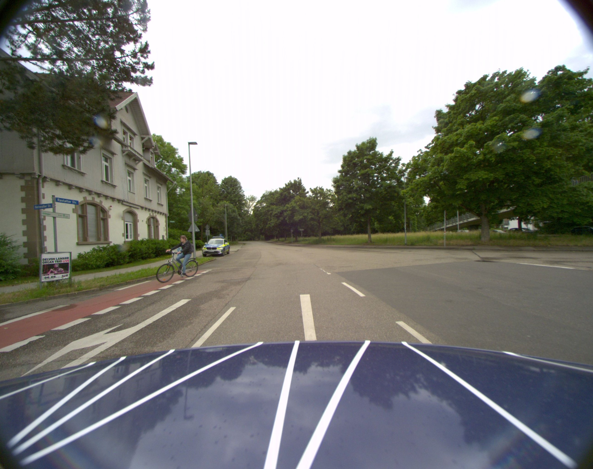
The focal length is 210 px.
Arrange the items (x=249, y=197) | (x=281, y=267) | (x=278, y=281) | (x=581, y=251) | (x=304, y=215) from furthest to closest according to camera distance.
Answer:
(x=249, y=197)
(x=304, y=215)
(x=581, y=251)
(x=281, y=267)
(x=278, y=281)

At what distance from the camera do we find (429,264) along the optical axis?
31.4ft

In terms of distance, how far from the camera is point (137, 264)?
13.9 meters

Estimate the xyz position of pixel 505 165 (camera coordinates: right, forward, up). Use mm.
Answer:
(15914, 15923, 5406)

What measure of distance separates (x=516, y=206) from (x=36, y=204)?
29.5m

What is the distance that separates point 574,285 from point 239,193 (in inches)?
2549

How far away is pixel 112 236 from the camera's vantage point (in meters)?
15.3

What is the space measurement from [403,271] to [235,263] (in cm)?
1002

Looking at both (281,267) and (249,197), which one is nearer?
(281,267)

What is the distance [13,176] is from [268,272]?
1220 centimetres

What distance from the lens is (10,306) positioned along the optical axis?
5631 millimetres

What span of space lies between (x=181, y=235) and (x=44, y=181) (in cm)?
2000

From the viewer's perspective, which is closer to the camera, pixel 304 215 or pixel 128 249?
pixel 128 249

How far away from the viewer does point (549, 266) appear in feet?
27.0

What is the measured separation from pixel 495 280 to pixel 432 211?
728 inches

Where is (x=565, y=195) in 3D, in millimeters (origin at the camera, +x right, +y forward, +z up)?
(18333, 14229, 2791)

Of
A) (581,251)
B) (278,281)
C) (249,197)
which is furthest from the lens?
(249,197)

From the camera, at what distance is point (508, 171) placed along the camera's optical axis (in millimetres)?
13581

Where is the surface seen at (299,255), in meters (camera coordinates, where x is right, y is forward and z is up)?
(0.17, 16.84, -1.50)

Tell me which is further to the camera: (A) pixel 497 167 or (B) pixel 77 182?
(A) pixel 497 167

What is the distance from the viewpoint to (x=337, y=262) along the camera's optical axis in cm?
1169

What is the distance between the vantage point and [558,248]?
47.9 feet

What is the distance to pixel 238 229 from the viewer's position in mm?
63655
